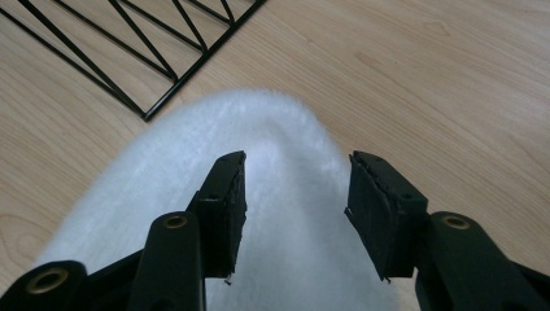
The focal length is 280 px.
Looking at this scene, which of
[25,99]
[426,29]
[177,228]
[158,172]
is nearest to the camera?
[177,228]

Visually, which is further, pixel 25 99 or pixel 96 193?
pixel 25 99

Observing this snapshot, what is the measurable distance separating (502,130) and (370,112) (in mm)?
89

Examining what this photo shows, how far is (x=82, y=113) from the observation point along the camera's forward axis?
0.621 feet

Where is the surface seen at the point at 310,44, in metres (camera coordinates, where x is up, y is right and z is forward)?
(0.083, 0.027, 0.210)

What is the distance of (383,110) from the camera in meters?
0.192

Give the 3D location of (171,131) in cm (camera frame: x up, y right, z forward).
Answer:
(1.3, -5.5, 15.0)

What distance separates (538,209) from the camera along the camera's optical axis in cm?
17.1

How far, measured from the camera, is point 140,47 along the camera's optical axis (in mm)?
208

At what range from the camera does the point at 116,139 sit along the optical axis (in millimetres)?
184

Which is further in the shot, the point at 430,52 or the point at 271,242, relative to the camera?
the point at 430,52

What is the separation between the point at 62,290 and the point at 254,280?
12.0cm

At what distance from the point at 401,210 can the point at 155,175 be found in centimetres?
12.0

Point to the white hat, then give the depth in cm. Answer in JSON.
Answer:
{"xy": [195, 141], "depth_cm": 15.0}

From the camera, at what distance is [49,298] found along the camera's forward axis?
0.048 metres

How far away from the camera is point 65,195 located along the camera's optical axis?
0.172 meters

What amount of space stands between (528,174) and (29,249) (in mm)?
306

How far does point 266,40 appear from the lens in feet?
0.691
